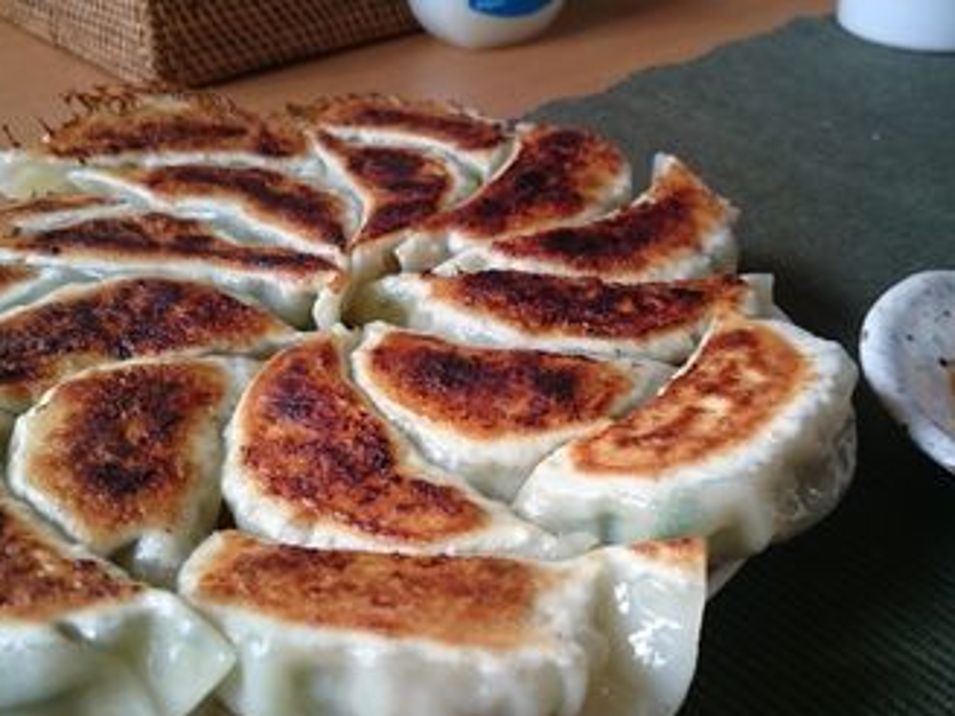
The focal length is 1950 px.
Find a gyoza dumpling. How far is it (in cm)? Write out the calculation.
Pixel: (455, 650)
Opposite edges: (187, 598), (694, 662)
Span in the image = √((694 - 187)² + (662 - 598)²) = 511 px
Actual span ≈ 8.5 cm
Depth = focal length · actual span / span in the image = 1950 · 8.5 / 511 = 32.4 cm
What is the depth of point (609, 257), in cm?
44.6
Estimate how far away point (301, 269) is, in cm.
44.3
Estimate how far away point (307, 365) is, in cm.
39.5
